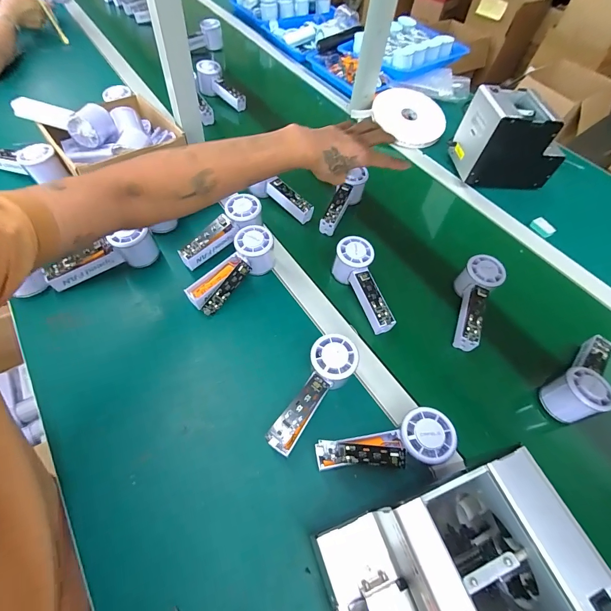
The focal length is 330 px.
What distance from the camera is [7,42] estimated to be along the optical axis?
0.91 metres

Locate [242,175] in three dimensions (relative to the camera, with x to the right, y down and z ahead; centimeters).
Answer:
(-7.6, -15.7, 39.6)

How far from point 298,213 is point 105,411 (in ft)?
1.39

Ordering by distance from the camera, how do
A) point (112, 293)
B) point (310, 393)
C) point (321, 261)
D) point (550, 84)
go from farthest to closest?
point (550, 84), point (321, 261), point (112, 293), point (310, 393)

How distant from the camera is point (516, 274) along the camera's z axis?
634 mm

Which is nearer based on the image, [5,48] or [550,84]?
[5,48]

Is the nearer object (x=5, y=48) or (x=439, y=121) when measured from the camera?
(x=439, y=121)

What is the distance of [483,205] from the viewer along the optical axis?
2.265ft

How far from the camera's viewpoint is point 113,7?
1.21 meters

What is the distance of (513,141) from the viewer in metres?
0.63

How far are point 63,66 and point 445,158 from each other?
111.7 cm

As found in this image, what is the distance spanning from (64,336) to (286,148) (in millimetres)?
390

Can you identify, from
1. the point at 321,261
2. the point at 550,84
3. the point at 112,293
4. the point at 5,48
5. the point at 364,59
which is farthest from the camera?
the point at 550,84

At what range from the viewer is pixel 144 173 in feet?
1.15

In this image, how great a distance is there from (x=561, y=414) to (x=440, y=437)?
8.53 inches

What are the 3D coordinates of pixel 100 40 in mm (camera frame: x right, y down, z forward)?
(-641, -826, 1023)

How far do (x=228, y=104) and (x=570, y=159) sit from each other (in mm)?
868

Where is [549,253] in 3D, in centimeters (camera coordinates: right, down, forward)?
(45.2, -9.5, 60.7)

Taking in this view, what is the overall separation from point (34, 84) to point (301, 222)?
0.96 meters

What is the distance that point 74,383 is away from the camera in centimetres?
42.2

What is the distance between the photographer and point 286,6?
115.0 cm

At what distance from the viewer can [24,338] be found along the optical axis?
44.1 cm

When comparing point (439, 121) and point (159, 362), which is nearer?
point (159, 362)
